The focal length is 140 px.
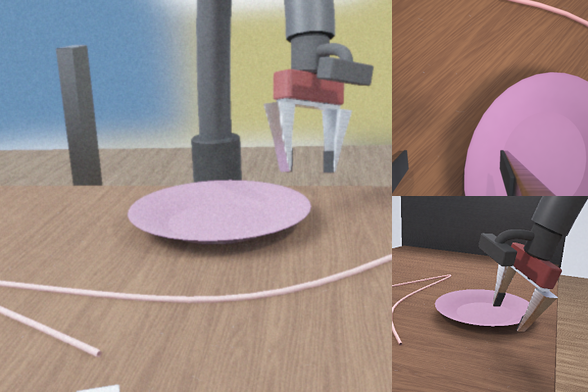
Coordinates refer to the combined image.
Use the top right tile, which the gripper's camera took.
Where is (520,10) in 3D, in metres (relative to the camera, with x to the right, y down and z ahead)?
(0.036, -0.107, 0.177)

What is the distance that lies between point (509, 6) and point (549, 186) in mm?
222

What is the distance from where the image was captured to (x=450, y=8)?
0.482ft

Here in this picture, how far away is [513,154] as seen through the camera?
0.540 ft

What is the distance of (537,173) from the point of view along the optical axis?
17.5 centimetres

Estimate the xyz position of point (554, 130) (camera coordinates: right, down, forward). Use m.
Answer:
(0.078, 0.040, 0.185)

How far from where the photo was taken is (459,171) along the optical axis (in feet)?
0.480

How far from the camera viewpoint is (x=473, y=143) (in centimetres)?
13.1

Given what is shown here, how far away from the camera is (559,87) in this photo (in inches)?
6.83

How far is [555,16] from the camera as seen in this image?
194 mm

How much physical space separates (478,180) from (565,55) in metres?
0.186

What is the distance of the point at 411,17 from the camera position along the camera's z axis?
133 millimetres

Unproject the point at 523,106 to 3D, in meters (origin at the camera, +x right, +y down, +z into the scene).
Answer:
(0.036, 0.009, 0.163)

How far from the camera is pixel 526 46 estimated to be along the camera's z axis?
0.179 meters

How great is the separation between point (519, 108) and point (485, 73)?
2.12 inches

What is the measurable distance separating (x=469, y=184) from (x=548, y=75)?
137 mm
